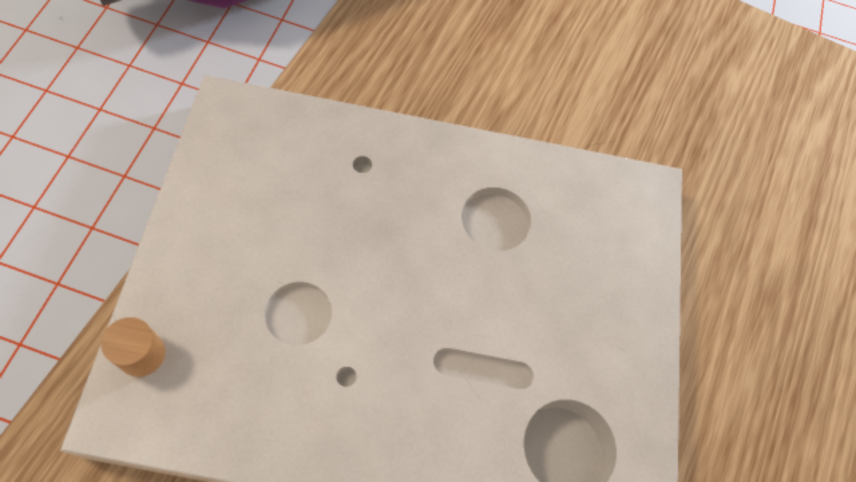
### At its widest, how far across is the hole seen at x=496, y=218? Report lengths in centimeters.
2.7 centimeters

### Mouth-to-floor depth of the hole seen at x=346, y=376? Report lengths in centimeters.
0.5 centimeters

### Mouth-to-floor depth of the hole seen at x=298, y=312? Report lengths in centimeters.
0.4 centimeters

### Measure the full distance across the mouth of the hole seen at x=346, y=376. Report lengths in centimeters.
0.7 centimeters

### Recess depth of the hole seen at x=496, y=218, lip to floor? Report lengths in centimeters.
0.6 centimeters

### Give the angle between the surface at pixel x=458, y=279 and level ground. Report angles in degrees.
0°

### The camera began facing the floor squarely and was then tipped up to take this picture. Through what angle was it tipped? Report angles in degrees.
25°

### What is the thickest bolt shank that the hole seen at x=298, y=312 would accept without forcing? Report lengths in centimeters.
2.4 centimeters

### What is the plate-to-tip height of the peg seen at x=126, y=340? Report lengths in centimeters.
1.6 centimeters

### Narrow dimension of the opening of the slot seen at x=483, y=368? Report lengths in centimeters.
1.0 centimeters

